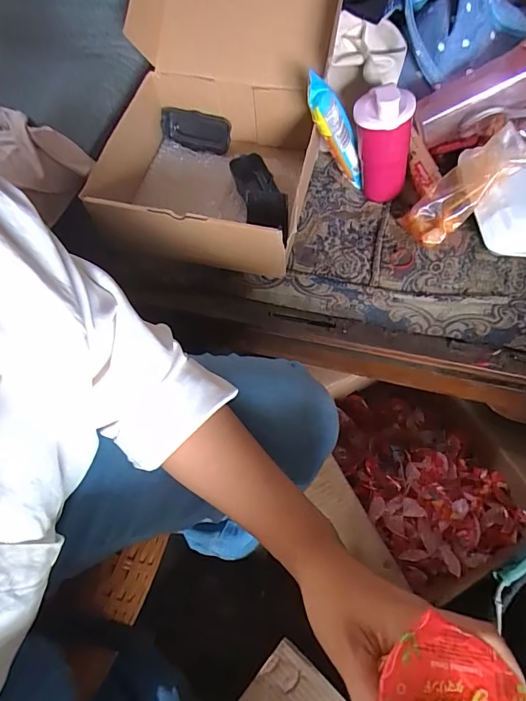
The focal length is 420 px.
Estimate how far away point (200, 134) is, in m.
0.66
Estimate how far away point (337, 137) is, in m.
0.57
